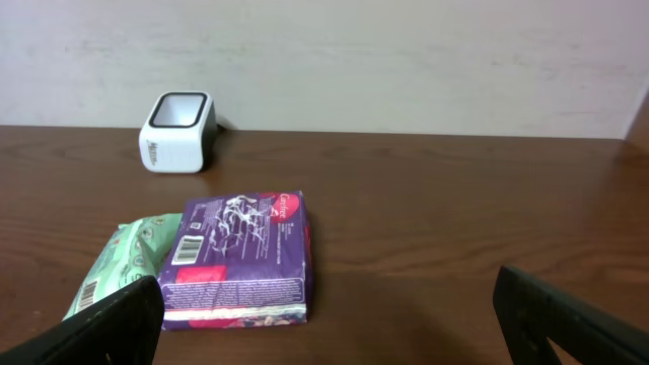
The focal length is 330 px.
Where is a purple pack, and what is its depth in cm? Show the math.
Position in the image: (235, 273)
Edge pixels: (164, 265), (309, 256)
Span in the image = sqrt((309 - 164)^2 + (265 - 256)^2) = 145 px
Actual span: about 11.1 cm
Distance = focal length * actual span / span in the image = 330 * 11.1 / 145 = 25.3 cm
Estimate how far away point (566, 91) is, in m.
0.558
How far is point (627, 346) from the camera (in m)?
0.056
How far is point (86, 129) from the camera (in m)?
0.607
